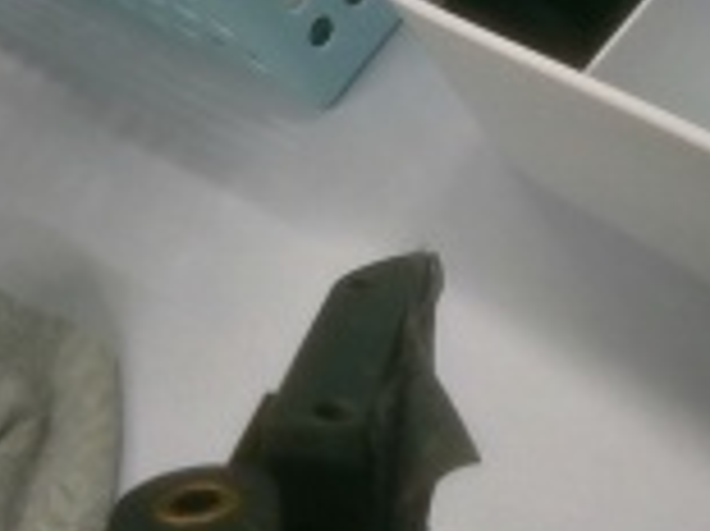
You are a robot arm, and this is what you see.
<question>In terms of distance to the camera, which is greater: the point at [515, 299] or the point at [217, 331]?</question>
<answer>point at [217, 331]</answer>
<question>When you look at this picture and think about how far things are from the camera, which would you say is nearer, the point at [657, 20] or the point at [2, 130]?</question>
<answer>point at [657, 20]</answer>
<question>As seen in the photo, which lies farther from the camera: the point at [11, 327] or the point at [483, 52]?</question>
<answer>point at [11, 327]</answer>
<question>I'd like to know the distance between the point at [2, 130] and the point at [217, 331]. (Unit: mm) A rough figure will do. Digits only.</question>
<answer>128</answer>
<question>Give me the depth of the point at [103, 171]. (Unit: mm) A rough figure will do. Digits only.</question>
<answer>316</answer>
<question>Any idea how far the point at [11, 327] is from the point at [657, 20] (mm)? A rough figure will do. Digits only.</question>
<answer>196</answer>
